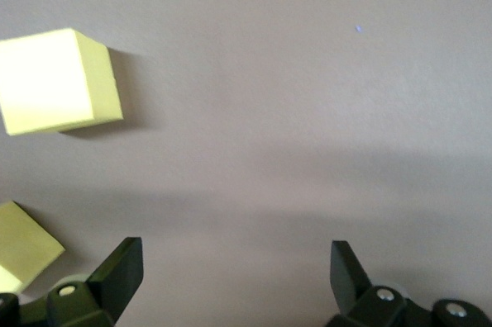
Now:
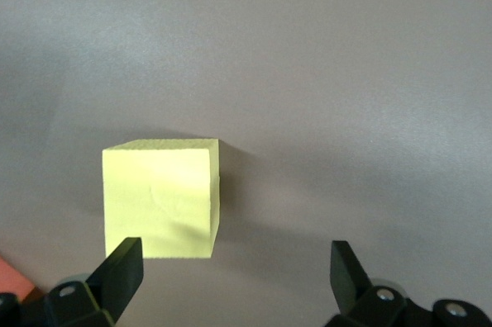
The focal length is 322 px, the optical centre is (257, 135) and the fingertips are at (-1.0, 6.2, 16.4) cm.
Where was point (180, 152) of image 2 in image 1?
[49, 35]
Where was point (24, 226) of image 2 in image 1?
out of view
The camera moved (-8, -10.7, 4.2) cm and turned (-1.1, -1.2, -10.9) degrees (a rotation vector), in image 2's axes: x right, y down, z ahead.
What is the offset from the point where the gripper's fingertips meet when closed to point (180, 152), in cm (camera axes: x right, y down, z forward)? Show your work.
In image 1: (49, 35)
Lens distortion: small
With the camera's turn undone = (49, 35) rotated by (1.1, 1.2, 10.9) degrees = (80, -7)
Shift in y = -7 − 152 = -159 px
Pixels from centre = -7 − 135 = -142 px
Depth = (focal length × move down − pixels from centre × move ahead) ÷ shift = (322 × (-10.7) − (-142) × 4.2) ÷ (-159) = (-3445.4 − (-596.4)) ÷ (-159) = -2849 ÷ (-159) = 17.9 cm
Right of the camera = (x − centre x) × depth ÷ focal length = (180 − 257) × 17.9 ÷ 322 = -4.3 cm
Down from the camera = (y − centre y) × depth ÷ focal length = (152 − 135) × 17.9 ÷ 322 = 0.9 cm
From the fingertips = (right, down, depth) − fingertips = (-4.3, 0.9, 17.9) − (-1.0, 6.2, 16.4) = (-3.3, -5.3, 1.5) cm
Is that point where the fingertips would close? no
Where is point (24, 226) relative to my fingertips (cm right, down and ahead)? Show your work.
In image 1: out of view, so can't triangulate
Depth by eye ≈ 24.0 cm
Right of the camera ≈ -17.6 cm
Down from the camera ≈ 6.9 cm
From the fingertips = (right, down, depth) − fingertips = (-17.6, 6.9, 24.0) − (-1.0, 6.2, 16.4) = (-16.6, 0.7, 7.6) cm
Is that point where the fingertips would close? no
